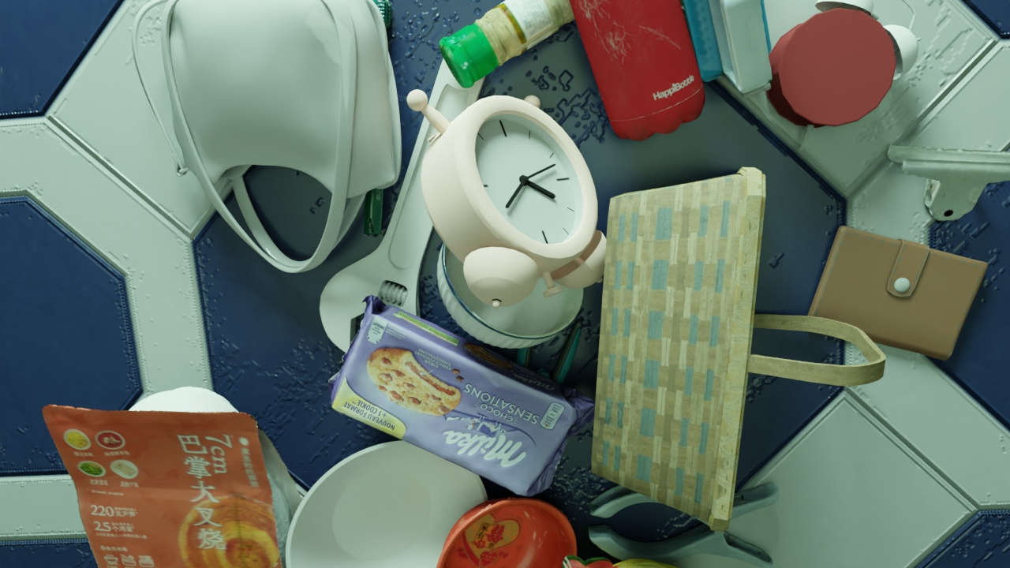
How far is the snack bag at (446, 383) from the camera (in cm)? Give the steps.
Opposite edges: (345, 352), (562, 453)
Actual span across the view ≈ 19.5 cm
Span in the image = sqrt((562 - 345)^2 + (453 - 352)^2) = 239 px
Focal length ≈ 720 px
Depth = focal length * actual span / span in the image = 720 * 19.5 / 239 = 58.7 cm
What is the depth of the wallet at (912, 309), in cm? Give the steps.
Opposite edges: (823, 270), (969, 311)
Actual span across the view ≈ 12.4 cm
Span in the image = sqrt((969 - 823)^2 + (311 - 270)^2) = 152 px
Depth = focal length * actual span / span in the image = 720 * 12.4 / 152 = 58.7 cm
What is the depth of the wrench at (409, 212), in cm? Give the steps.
Opposite edges: (483, 80), (340, 351)
Actual span across the view ≈ 25.6 cm
Span in the image = sqrt((483 - 340)^2 + (351 - 80)^2) = 306 px
Depth = focal length * actual span / span in the image = 720 * 25.6 / 306 = 60.2 cm
